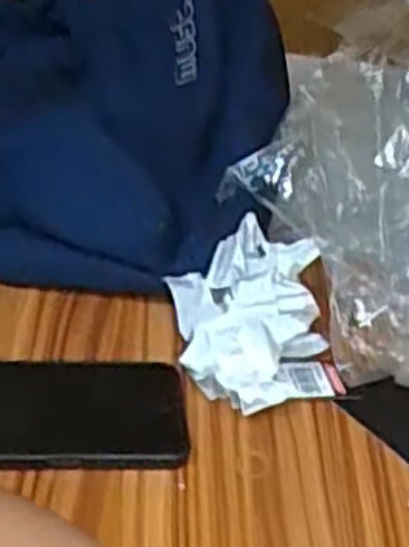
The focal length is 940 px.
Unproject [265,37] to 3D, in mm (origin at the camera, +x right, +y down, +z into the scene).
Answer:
(45, -177, 748)

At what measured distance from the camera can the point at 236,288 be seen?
2.004ft

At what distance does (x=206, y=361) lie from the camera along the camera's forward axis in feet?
1.88

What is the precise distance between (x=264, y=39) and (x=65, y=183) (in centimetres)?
22.6

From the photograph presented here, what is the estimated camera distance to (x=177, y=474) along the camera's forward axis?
527 millimetres

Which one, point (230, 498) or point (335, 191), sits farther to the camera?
point (335, 191)

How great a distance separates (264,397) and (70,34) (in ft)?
1.37

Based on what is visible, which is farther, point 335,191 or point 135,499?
point 335,191

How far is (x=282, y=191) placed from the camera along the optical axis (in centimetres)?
61.5

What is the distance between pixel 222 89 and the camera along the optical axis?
0.72m

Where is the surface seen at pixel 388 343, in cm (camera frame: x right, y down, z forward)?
(10.4, 4.0, 54.7)

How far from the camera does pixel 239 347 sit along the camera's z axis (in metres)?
0.57

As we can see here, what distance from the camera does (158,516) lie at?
0.51 metres

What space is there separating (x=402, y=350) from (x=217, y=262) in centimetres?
13.3

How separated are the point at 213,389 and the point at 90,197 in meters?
0.15

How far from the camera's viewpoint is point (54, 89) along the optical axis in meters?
0.72

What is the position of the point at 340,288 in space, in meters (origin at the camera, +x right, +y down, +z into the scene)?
(0.077, 0.010, 0.547)

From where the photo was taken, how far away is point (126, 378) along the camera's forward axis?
57.1cm

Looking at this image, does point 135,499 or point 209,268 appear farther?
point 209,268

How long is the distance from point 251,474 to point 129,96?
11.74 inches

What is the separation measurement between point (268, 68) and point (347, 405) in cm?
27.6
